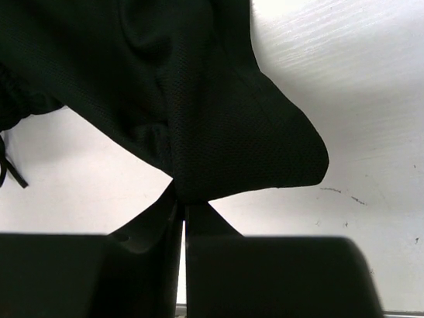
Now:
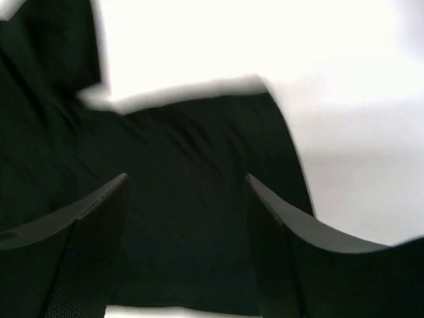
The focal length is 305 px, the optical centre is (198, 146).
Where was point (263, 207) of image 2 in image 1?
on the gripper
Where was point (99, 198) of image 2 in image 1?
on the gripper
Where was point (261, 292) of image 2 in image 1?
on the gripper
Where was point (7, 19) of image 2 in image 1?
out of view
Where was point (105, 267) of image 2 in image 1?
on the gripper
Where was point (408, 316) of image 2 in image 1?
on the gripper
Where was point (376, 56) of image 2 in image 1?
out of view
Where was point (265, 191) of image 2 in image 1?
on the gripper
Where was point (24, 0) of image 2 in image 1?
out of view
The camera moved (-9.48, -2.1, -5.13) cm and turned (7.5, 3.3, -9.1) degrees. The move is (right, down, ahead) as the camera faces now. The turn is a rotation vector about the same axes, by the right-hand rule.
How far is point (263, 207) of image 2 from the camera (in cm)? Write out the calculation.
Match in image 1: it moves with the camera, so can't triangulate
Depth ~ 10.4 cm
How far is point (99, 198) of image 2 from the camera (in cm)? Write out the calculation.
Match in image 1: it moves with the camera, so can't triangulate
Depth ~ 10.9 cm
